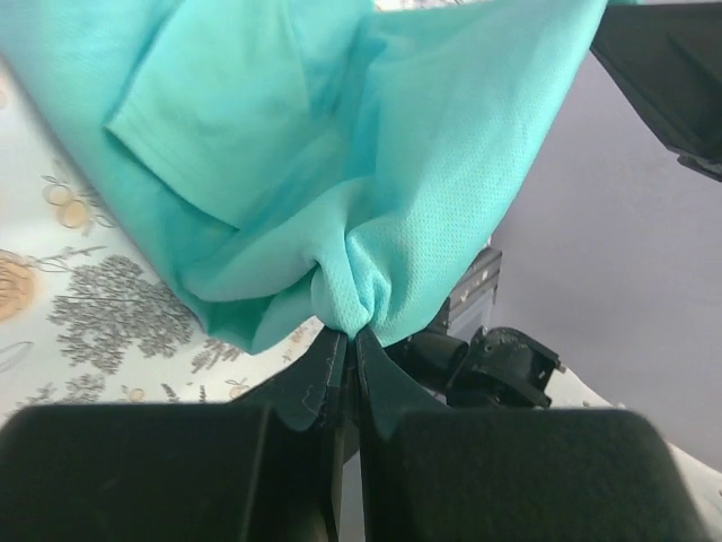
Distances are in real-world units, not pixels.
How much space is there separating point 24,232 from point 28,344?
0.160 feet

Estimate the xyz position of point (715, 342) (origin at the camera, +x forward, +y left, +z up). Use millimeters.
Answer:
(561, -467, -87)

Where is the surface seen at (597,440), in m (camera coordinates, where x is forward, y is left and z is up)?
(0.031, -0.017, -0.012)

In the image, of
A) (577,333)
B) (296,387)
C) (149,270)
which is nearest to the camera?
(296,387)

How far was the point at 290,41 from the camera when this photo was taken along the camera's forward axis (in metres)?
0.254

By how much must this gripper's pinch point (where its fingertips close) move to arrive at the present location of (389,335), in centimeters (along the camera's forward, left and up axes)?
(0.5, -1.4, -0.3)

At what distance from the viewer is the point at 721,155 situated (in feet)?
0.632

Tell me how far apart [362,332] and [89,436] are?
9.8cm

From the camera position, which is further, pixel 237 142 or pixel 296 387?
pixel 237 142

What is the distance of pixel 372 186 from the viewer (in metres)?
0.162

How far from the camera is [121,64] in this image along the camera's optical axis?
18.5cm

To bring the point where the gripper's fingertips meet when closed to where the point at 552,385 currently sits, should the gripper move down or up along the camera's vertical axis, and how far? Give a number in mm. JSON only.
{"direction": "down", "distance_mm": 83}

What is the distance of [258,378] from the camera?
31.3 centimetres

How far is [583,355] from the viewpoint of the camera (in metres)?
0.672

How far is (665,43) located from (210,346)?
28.0cm

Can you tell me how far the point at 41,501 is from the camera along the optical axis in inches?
1.13

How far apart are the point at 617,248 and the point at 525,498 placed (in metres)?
0.670

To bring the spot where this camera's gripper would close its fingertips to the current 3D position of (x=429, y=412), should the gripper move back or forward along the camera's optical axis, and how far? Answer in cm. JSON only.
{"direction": "back", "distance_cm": 11.7}

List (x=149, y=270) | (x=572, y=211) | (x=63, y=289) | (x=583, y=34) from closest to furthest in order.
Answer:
(x=583, y=34)
(x=63, y=289)
(x=149, y=270)
(x=572, y=211)

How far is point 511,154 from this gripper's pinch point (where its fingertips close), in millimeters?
84

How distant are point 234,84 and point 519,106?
152 mm

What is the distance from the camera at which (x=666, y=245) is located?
22.12 inches

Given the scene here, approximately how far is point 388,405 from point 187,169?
0.616ft

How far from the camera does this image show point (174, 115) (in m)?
0.210

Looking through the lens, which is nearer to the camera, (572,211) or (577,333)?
(572,211)

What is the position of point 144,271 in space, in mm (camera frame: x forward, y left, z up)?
(224, 105, 2)
